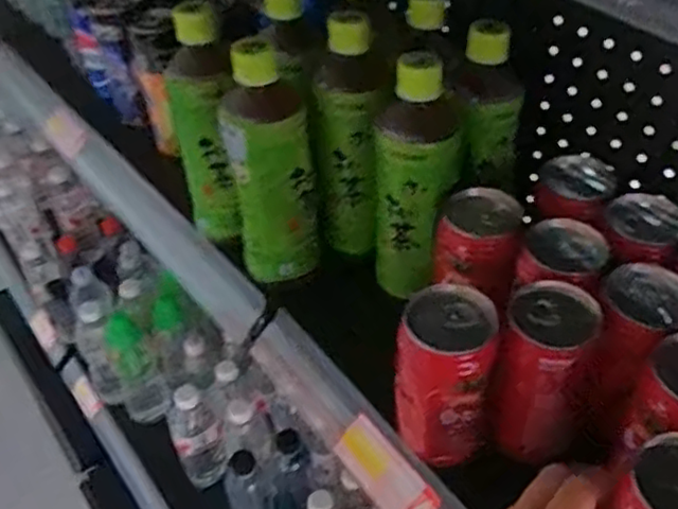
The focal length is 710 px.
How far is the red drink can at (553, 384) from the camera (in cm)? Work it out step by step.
Edges: (563, 281), (519, 461)
Physical size ≈ 12.3 cm
Apparent size = sqrt((563 - 519)^2 + (461 - 281)^2) = 185 px
Depth = focal length * physical size / apparent size = 710 * 12.3 / 185 = 47.2 cm
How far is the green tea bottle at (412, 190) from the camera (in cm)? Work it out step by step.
Edges: (412, 50), (411, 295)
Physical size ≈ 18.7 cm
Apparent size = sqrt((412 - 411)^2 + (295 - 50)^2) = 245 px
Depth = focal length * physical size / apparent size = 710 * 18.7 / 245 = 54.2 cm
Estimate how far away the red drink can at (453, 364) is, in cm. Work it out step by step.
Edges: (455, 284), (429, 465)
Physical size ≈ 12.0 cm
Apparent size = sqrt((455 - 429)^2 + (465 - 284)^2) = 183 px
Depth = focal length * physical size / apparent size = 710 * 12.0 / 183 = 46.6 cm
